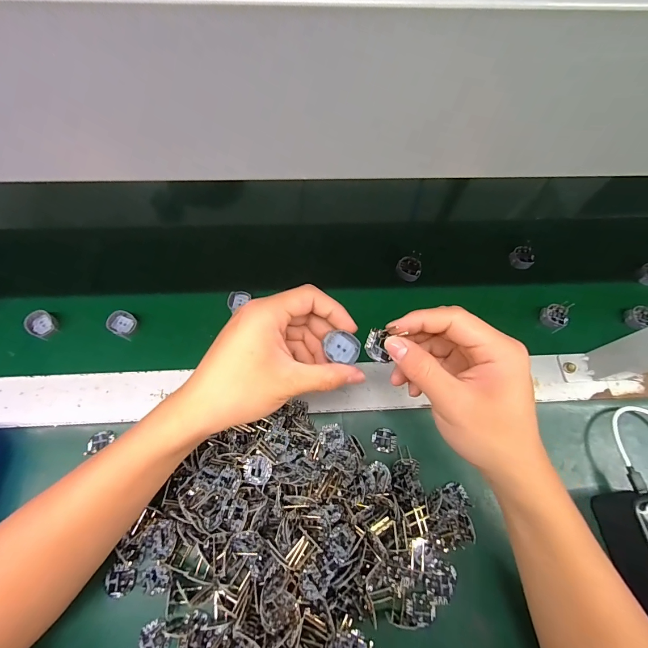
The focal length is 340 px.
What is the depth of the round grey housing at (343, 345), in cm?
25.8
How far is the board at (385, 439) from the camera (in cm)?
33.3
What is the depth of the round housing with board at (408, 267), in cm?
41.8
